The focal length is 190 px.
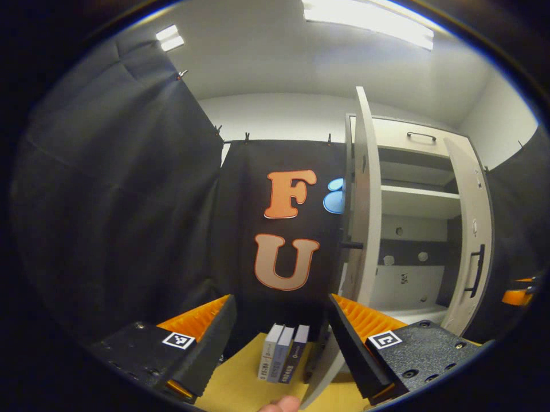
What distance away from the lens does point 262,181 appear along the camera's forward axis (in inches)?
41.75

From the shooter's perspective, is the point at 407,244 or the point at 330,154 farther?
the point at 330,154

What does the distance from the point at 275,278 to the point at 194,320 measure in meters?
0.855

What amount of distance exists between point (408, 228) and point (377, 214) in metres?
0.580

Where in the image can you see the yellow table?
[238,389]

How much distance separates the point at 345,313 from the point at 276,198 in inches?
35.89

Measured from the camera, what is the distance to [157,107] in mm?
493

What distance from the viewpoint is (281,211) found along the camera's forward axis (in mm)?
972

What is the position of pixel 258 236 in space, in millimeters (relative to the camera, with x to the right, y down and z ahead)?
(-88, 185, 960)

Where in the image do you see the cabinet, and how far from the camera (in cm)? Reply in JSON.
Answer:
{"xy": [416, 200], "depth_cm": 46.1}

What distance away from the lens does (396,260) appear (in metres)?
0.579

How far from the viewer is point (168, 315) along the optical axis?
525 millimetres

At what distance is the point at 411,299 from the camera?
0.499 m

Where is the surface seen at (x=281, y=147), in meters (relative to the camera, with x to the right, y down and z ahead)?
(0.036, -0.428, 1.122)

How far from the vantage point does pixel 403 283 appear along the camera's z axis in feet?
1.760

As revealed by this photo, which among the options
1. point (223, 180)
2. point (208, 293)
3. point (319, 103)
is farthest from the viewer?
point (319, 103)

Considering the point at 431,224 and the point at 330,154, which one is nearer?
the point at 431,224

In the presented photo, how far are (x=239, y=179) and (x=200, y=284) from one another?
2.331 ft

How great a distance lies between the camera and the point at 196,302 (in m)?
0.711
